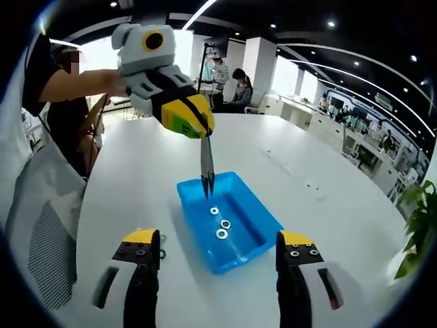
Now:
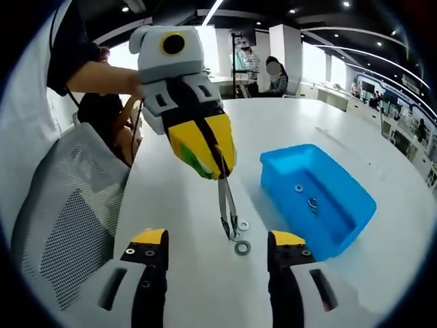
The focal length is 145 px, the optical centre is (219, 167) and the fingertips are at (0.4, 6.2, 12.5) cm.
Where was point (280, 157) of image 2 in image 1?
[197, 185]
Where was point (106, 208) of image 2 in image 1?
[70, 217]
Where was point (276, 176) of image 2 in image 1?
[189, 203]
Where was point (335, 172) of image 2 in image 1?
[249, 199]
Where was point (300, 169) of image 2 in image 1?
[219, 194]
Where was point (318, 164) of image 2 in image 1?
[236, 190]
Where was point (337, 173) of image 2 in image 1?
[250, 201]
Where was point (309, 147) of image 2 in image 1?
[230, 174]
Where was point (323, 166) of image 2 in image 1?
[240, 192]
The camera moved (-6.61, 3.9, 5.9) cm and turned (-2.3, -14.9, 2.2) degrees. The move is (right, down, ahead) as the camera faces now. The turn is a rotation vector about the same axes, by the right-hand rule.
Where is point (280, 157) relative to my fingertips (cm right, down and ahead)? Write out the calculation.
In image 1: (197, 185)
Lens distortion: too large to triangulate
Depth by eye ≈ 21.4 cm
Right of the camera ≈ 9.8 cm
Down from the camera ≈ -1.6 cm
From the fingertips = (right, down, depth) - fingertips = (9.8, -1.6, 21.4) - (0.4, 6.2, 12.5) = (9.4, -7.8, 8.9) cm
Between the fingers? no
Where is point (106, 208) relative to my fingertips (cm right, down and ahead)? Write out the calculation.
In image 1: (70, 217)
Lens distortion: too large to triangulate
Depth by eye ≈ 19.9 cm
Right of the camera ≈ -20.6 cm
Down from the camera ≈ 7.4 cm
From the fingertips = (right, down, depth) - fingertips = (-20.6, 7.4, 19.9) - (0.4, 6.2, 12.5) = (-21.0, 1.2, 7.4) cm
Between the fingers? no
